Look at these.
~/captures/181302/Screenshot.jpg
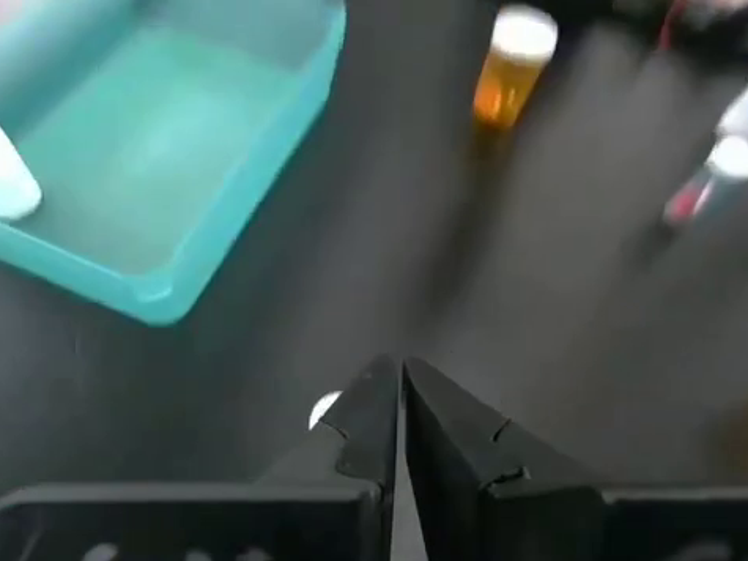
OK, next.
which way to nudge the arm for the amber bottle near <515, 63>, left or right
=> right
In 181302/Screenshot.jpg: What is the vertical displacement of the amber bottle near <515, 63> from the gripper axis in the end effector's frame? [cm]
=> up by 8.2 cm
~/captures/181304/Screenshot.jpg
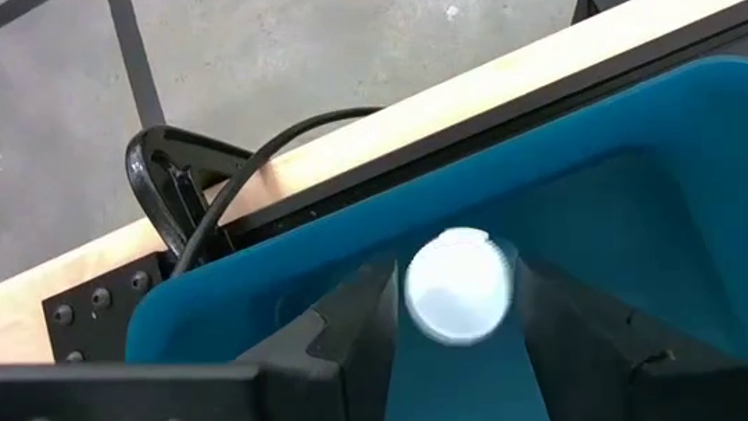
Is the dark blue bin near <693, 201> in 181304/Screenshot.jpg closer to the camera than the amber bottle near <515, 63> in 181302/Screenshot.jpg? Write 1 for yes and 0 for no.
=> 1
